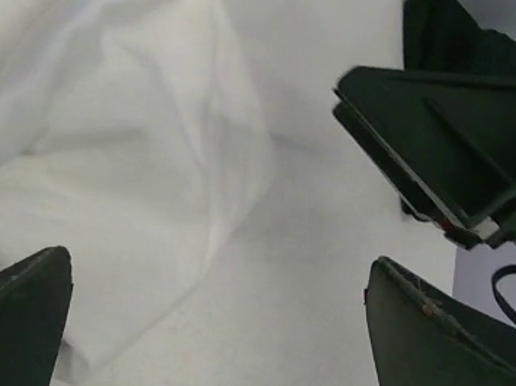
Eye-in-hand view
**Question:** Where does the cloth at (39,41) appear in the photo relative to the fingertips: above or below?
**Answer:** above

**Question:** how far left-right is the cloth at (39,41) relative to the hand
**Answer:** 95 mm to the left

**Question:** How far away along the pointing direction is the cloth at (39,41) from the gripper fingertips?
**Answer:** 159 mm

